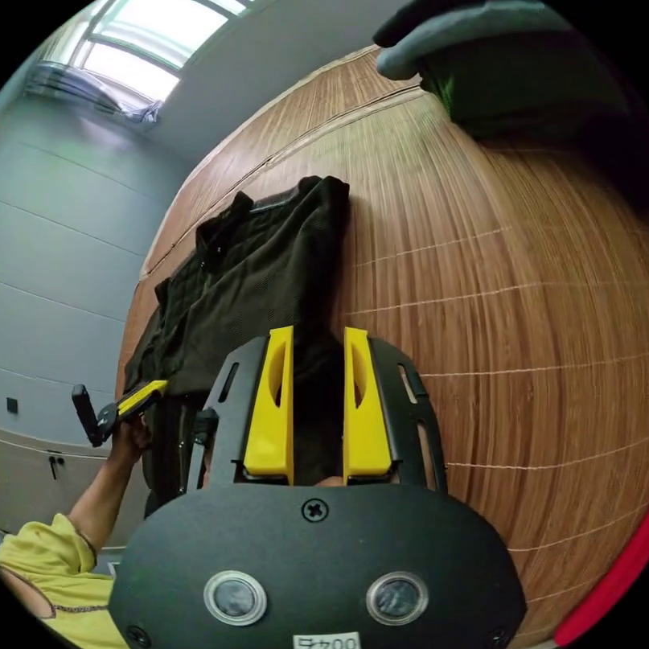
how much behind the surface at (x=231, y=256) is the surface at (x=260, y=161)
In cm, please. 10.9 cm.
depth from camera for the surface at (x=371, y=275)
In cm, please. 22.4 cm.
How far does the surface at (x=371, y=275) sit from the surface at (x=290, y=234)? In cm, please. 12.9 cm.
Determine the distance from the surface at (x=231, y=256) to the surface at (x=498, y=385). In cm, please. 41.5 cm.
Next: the surface at (x=198, y=205) or the surface at (x=498, y=385), which is closer to the camera? The surface at (x=498, y=385).
If I drew a straight line from the surface at (x=199, y=342) to the surface at (x=198, y=205), how long would it be? In cm, please. 61.6 cm.
Estimate the distance between the camera and the surface at (x=199, y=342). In cm, please. 35.3 cm.
